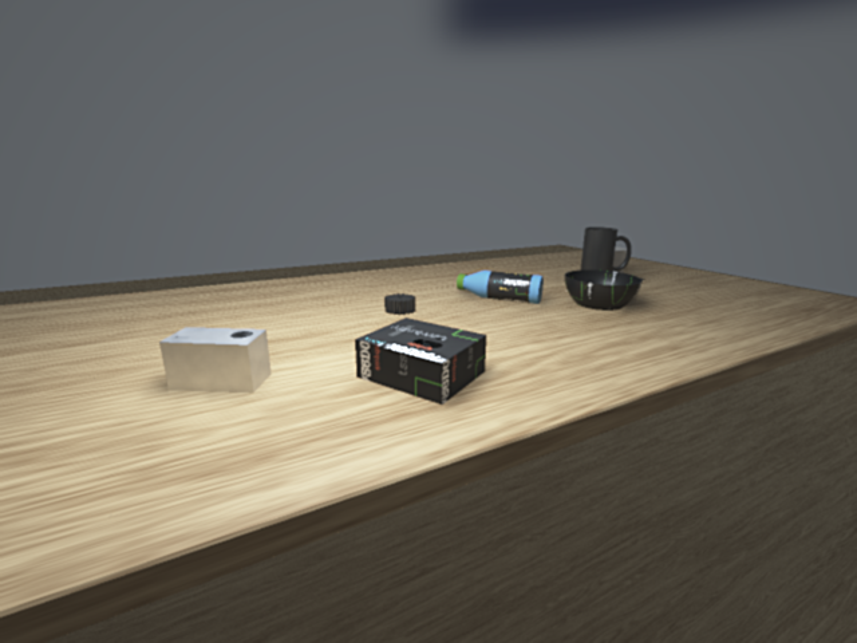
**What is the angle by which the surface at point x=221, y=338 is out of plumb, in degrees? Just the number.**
88

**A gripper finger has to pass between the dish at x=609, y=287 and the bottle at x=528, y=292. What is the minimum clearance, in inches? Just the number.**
1.4

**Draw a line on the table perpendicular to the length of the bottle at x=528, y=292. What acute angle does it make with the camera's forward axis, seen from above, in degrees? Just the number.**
24

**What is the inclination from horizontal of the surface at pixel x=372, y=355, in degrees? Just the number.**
90

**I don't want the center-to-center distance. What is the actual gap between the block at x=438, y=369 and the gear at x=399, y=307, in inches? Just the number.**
6.1

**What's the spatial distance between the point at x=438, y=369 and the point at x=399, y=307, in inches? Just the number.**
11.8

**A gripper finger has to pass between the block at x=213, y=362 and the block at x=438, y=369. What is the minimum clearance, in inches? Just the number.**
3.8

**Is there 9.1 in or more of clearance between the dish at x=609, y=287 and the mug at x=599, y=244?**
No

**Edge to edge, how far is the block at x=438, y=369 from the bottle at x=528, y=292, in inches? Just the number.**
10.9

